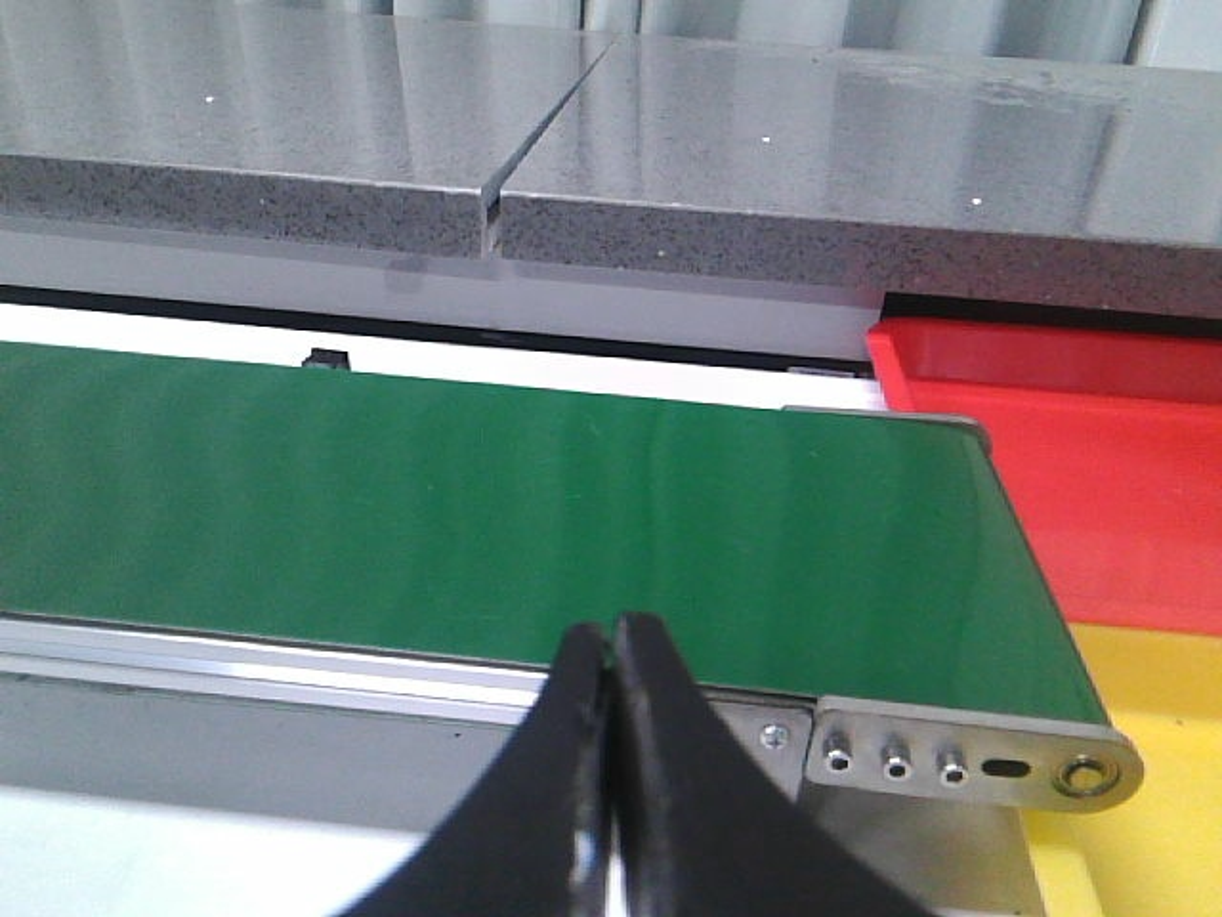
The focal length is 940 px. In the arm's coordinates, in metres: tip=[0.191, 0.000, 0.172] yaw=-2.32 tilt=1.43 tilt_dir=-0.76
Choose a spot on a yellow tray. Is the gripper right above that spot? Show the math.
Yellow tray: at (1142, 858)
Going straight down, the gripper lands: below the image
Offset right in the image ≈ 0.159 m
Offset up in the image ≈ 0.099 m
Image right, in the arm's axes = (cos(yaw), sin(yaw)) = (cos(-2.32), sin(-2.32)) = (-0.681, -0.732)
Image up, in the arm's axes = (-sin(yaw), cos(yaw)) = (0.732, -0.681)
Move = offset right × image right + offset up × image up = 0.159 × (-0.681, -0.732) + 0.099 × (0.732, -0.681) = (-0.036, -0.184) m
Target = tip + move = (0.191, 0.000) + (-0.036, -0.184) = (0.155, -0.184) m
Length of the move = √((-0.036)² + (-0.184)²) = 0.187 m
Lined up (within 0.02 m)? 0.187 ≥ 0.02, so no
